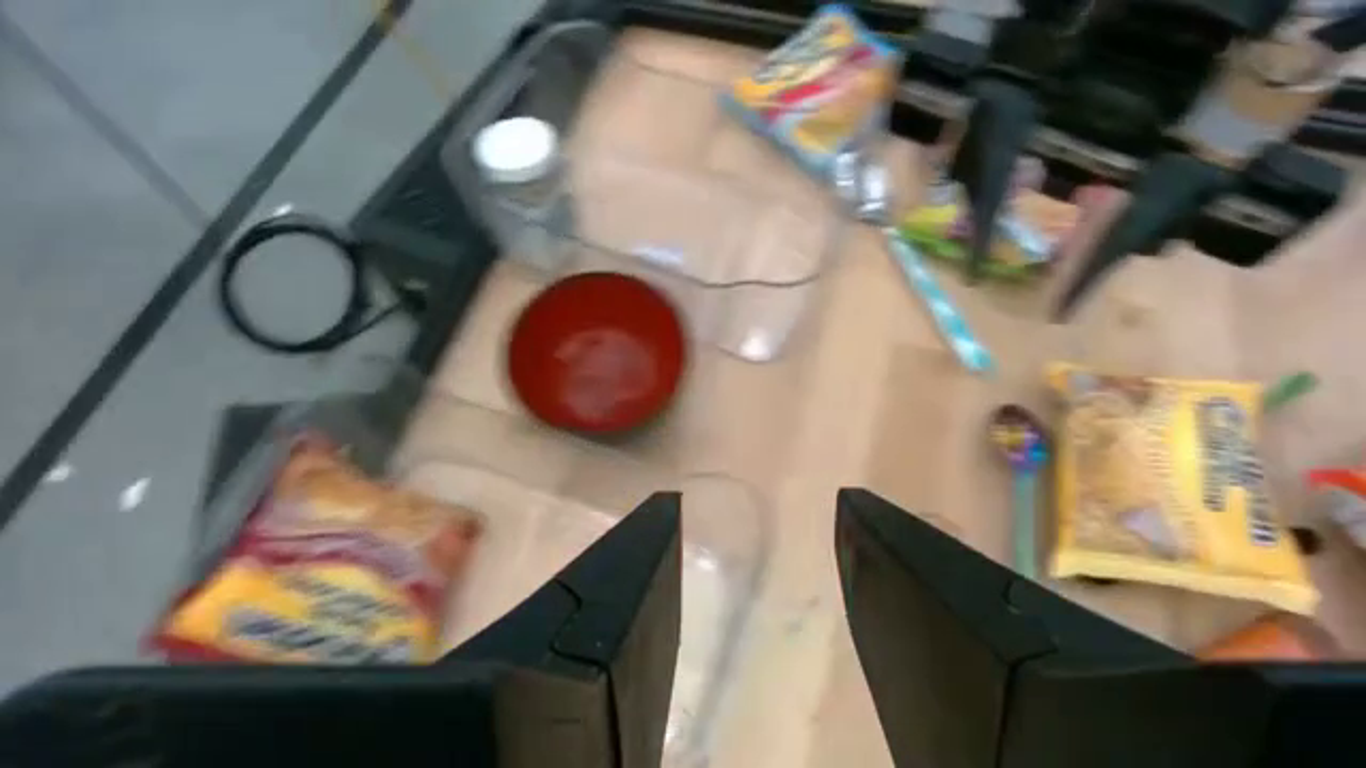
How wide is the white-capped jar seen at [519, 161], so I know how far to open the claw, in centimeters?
5.0cm.
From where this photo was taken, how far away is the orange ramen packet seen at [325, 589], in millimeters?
335mm.
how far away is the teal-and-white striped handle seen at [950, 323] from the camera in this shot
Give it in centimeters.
48.1cm.
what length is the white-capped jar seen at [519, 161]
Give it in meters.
0.105m.
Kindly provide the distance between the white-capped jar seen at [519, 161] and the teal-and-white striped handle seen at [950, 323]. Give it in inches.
12.1in.
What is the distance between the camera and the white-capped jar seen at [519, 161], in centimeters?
42.3cm.
